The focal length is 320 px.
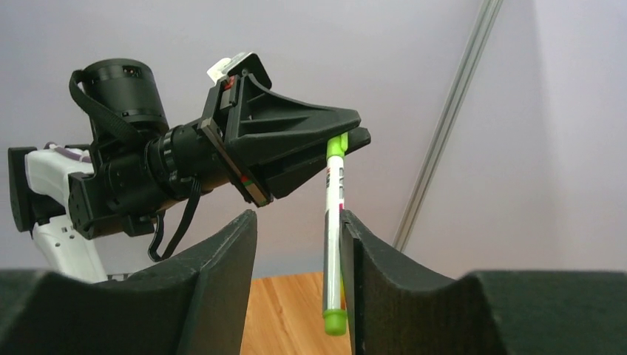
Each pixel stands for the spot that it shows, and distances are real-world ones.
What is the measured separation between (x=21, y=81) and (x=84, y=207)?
39.9 cm

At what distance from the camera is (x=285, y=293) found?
2.510 ft

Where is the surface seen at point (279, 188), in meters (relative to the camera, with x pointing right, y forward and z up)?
(-0.022, 0.226, -0.010)

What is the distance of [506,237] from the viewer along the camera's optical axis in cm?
73.5

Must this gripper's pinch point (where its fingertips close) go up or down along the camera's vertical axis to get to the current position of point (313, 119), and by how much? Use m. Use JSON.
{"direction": "up", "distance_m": 0.056}

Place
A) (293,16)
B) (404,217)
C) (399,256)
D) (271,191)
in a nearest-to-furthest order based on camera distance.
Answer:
(399,256) < (271,191) < (293,16) < (404,217)

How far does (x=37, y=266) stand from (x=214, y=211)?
1.143 feet

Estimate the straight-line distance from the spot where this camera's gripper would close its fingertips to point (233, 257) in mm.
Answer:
50

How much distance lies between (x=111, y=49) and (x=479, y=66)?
31.78 inches

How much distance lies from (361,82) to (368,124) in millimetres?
109

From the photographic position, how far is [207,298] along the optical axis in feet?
0.257

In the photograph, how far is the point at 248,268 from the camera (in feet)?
0.421

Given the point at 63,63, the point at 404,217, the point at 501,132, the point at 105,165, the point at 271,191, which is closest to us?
the point at 271,191

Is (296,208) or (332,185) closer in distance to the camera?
(332,185)

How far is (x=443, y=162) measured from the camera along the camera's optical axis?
901 millimetres

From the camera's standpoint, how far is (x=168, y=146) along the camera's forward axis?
23.6 centimetres

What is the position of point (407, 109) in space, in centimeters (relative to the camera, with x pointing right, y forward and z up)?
(25.3, 82.5, 17.2)

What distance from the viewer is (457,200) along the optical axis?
85.5 cm

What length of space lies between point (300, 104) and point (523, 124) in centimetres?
67.8

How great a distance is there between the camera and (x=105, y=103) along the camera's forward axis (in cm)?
24.4

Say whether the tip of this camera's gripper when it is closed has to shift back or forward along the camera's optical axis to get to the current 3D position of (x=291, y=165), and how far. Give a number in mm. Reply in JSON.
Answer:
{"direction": "forward", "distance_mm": 67}

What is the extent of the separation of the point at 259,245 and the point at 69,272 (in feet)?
1.465

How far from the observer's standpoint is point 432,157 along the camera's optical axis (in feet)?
2.999

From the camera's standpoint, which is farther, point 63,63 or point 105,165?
point 63,63

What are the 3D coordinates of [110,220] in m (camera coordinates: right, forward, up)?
(-0.169, 0.267, -0.038)

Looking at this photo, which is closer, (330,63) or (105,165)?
(105,165)

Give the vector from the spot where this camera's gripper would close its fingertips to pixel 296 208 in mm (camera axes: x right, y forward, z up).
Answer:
(-31, 669, -67)
